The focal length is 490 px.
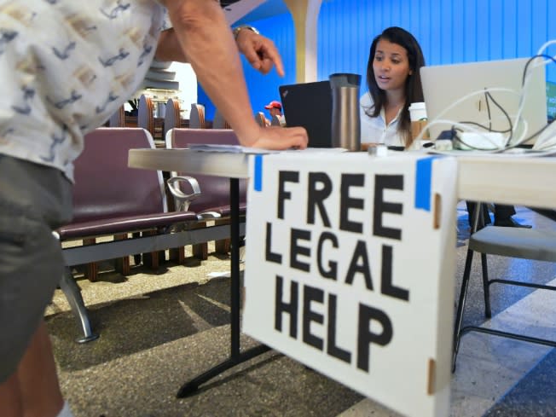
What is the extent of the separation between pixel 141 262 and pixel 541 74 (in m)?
2.42

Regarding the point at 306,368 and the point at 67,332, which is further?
the point at 67,332

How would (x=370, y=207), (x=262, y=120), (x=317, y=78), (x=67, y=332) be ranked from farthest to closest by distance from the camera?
(x=317, y=78)
(x=262, y=120)
(x=67, y=332)
(x=370, y=207)

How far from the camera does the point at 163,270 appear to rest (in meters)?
2.88

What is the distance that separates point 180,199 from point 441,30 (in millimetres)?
5467

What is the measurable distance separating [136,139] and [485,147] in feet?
6.23

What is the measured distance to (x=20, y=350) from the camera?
69 cm

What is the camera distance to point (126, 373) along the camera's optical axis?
1580mm

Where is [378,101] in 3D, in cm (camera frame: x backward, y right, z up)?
(-242, 50, 53)

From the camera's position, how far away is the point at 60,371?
1.60 meters

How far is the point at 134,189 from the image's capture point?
2378 millimetres

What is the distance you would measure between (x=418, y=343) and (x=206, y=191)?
2.13 m

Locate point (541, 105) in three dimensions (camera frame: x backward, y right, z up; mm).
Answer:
(-1247, 677, 265)

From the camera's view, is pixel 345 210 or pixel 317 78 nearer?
pixel 345 210

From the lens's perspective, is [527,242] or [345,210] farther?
[527,242]

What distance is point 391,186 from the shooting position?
68cm

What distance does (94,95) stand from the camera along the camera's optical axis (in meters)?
0.72

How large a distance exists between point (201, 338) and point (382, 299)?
131 centimetres

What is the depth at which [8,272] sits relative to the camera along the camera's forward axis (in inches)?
24.7

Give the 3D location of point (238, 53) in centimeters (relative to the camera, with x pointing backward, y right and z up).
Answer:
(-103, -8, 33)

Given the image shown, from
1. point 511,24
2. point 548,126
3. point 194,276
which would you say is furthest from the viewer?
point 511,24

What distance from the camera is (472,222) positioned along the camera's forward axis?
2.05m

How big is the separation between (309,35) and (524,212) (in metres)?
4.29
